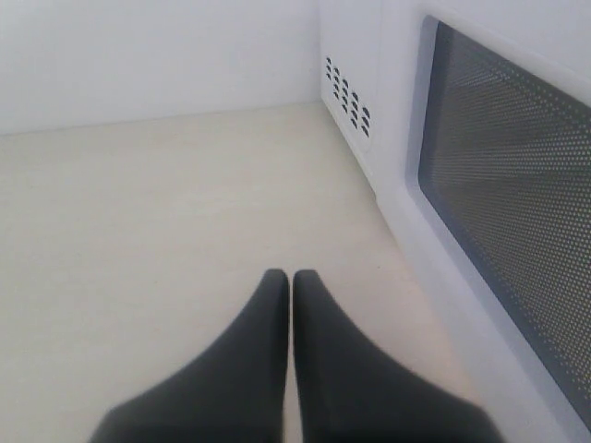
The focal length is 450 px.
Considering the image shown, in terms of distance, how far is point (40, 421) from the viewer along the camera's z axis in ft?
0.936

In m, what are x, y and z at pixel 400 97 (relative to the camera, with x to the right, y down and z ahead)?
(0.082, -0.079, 0.349)

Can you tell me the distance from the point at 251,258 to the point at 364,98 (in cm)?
18.8

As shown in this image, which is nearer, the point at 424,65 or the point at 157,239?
the point at 424,65

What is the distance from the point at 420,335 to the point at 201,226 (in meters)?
0.226

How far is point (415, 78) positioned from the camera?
33.8 centimetres

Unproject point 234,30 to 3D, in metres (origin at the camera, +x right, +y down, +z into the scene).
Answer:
(-0.077, -0.220, 0.590)

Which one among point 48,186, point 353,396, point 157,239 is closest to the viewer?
point 353,396

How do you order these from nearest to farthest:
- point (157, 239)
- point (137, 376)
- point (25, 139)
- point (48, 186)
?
point (137, 376) → point (157, 239) → point (48, 186) → point (25, 139)

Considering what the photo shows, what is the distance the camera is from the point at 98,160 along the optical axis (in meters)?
0.564

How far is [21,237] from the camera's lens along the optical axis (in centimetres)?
44.2

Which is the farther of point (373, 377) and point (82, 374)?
point (82, 374)

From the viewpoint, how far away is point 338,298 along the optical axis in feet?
1.167

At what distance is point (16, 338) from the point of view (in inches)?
13.42

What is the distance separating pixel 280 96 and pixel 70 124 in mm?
292

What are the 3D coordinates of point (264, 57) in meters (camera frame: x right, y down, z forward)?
(-0.039, -0.194, 0.616)

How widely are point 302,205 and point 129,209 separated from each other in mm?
179

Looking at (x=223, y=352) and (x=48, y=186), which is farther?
(x=48, y=186)

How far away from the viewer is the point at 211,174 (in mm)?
521

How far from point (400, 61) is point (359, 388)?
0.311m

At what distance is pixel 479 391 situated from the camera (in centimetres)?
28.6

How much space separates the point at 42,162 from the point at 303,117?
0.339 m

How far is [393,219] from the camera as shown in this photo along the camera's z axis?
412 mm
